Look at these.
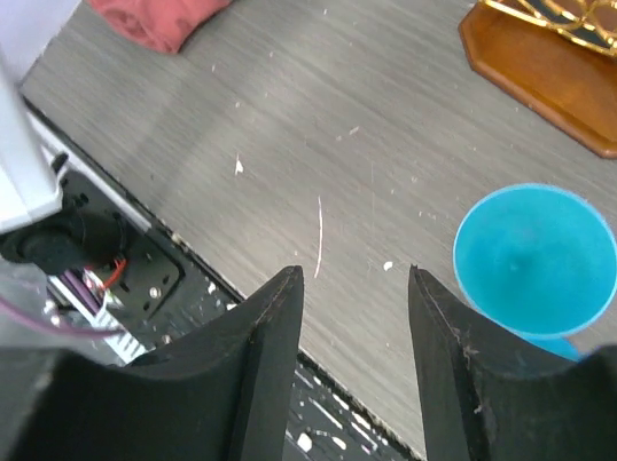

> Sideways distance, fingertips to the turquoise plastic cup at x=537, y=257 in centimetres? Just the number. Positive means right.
+13.2
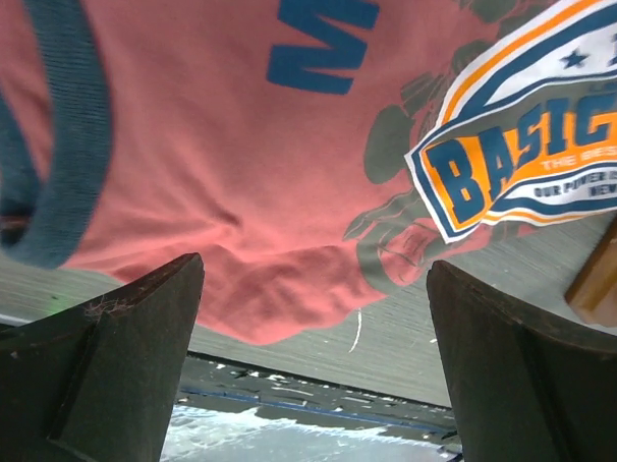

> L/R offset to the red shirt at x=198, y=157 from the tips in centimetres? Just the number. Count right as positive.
-3.8
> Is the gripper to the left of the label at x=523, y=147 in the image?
yes
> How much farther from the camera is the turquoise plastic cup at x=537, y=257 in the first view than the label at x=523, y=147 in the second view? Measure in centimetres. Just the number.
17.1
